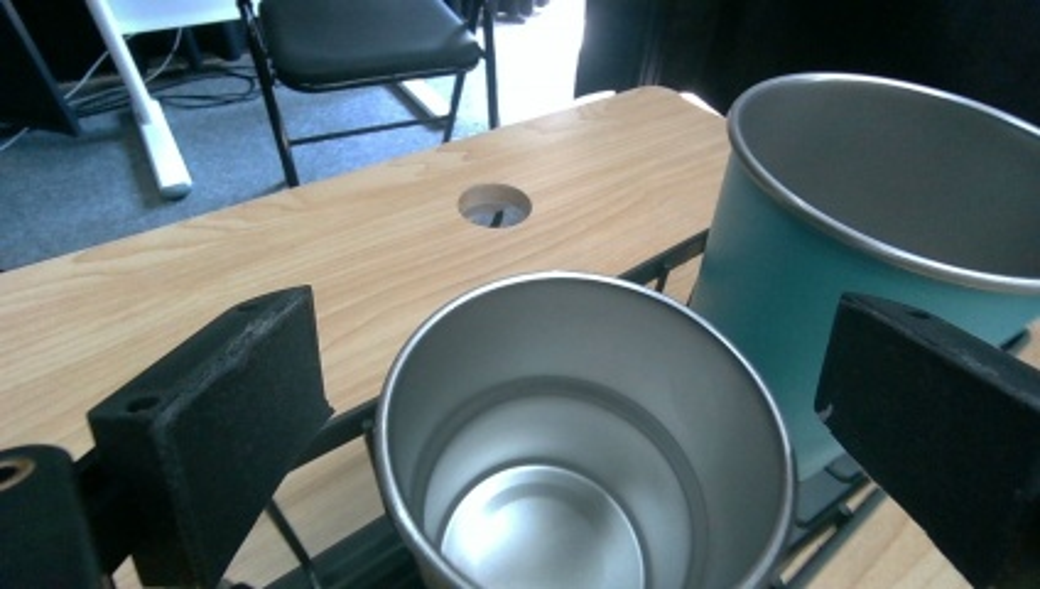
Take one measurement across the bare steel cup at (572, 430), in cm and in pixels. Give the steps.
Actual span ≈ 7.1 cm
Edges: (374, 430), (786, 430)
Span in the image = 786 - 374 = 412 px
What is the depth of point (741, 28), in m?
1.31
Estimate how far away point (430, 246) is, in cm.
32.7
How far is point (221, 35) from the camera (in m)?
1.70
